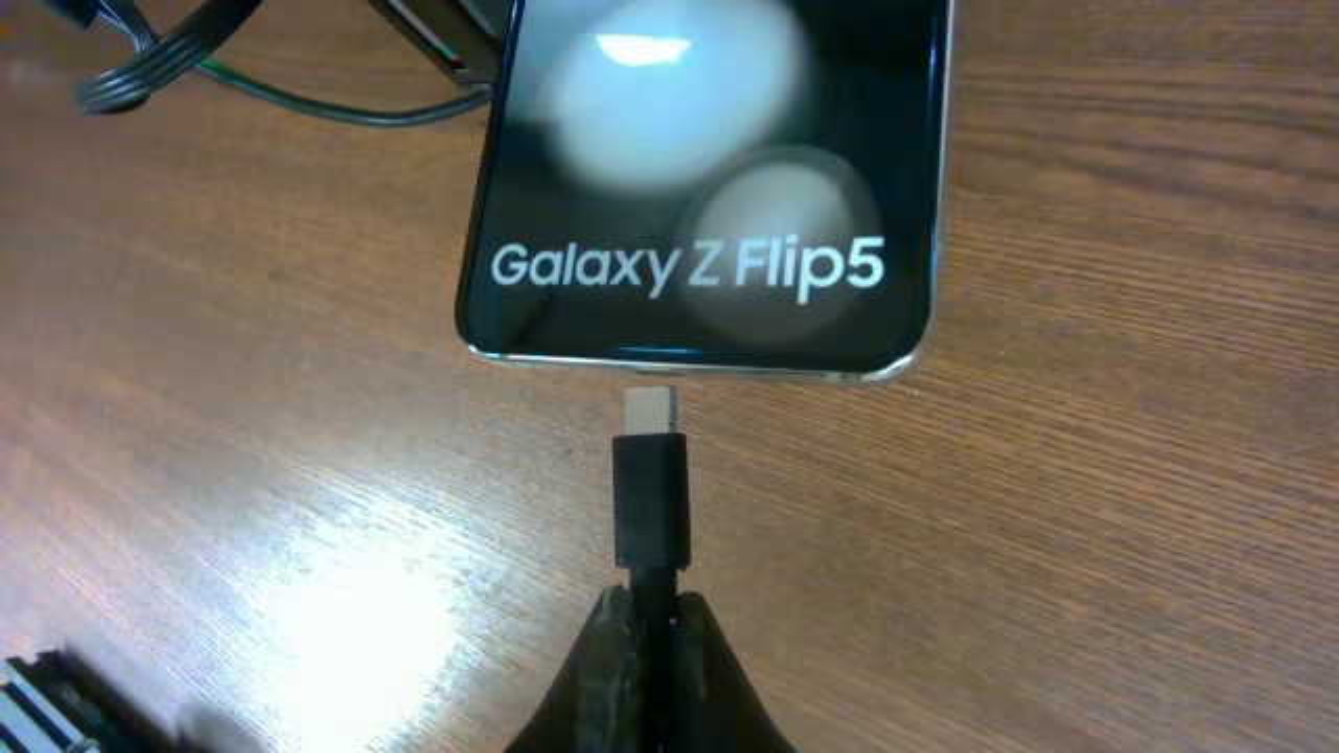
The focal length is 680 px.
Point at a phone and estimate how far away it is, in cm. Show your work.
Position in the image: (704, 226)
Edge pixels: (483, 168), (940, 192)
Size in pixels = sqrt((940 - 483)^2 + (192 - 168)^2) = 458 px
Real size: about 6.9 cm
Distance from the camera = focal length * real size / size in pixels = 680 * 6.9 / 458 = 10.2 cm
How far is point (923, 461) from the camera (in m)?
0.204
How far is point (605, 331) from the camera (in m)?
0.097
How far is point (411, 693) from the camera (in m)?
0.266
